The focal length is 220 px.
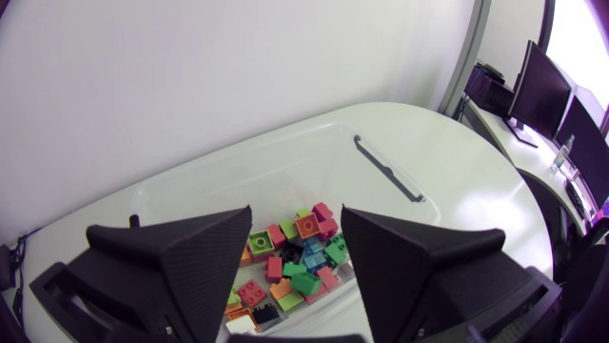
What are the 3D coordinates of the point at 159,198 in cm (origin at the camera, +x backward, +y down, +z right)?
(-19.6, 4.6, -14.6)

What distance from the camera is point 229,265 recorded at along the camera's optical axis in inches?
3.07

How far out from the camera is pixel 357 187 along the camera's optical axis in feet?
0.968

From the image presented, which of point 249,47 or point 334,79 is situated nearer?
point 249,47

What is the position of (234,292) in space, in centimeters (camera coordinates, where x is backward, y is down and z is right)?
(-22.7, 17.3, -7.8)

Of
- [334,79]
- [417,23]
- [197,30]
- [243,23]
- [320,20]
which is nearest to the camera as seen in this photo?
[197,30]

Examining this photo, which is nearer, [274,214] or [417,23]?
[274,214]

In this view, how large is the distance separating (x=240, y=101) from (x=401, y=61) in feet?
2.203

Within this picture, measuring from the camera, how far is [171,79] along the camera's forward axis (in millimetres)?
336

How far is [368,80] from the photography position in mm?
695

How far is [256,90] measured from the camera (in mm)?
471

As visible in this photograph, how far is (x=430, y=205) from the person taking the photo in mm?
196

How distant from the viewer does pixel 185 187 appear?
0.210 metres

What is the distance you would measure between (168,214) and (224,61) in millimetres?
304

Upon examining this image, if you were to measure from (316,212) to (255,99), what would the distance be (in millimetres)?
292

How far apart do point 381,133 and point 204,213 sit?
1.685ft

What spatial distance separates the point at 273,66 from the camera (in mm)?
455
